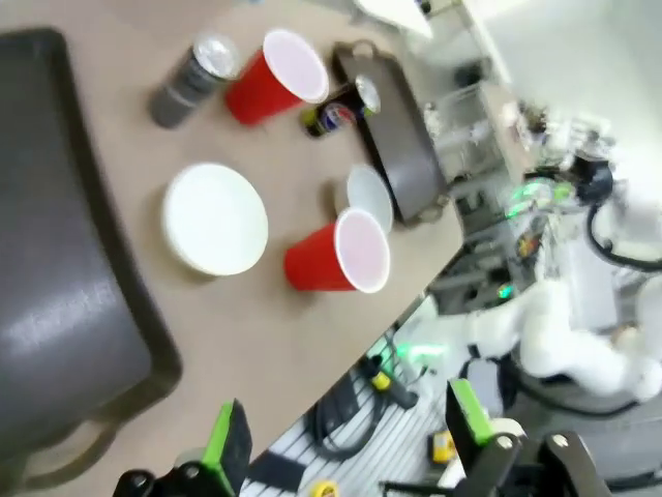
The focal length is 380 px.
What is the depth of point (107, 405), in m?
0.273
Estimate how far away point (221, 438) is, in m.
0.101
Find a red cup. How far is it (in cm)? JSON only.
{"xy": [286, 75], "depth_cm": 35.1}
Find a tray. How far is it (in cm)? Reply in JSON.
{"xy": [398, 142], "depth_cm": 72.8}
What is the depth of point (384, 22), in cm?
95.3
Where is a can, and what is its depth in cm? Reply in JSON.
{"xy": [357, 100], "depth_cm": 45.0}
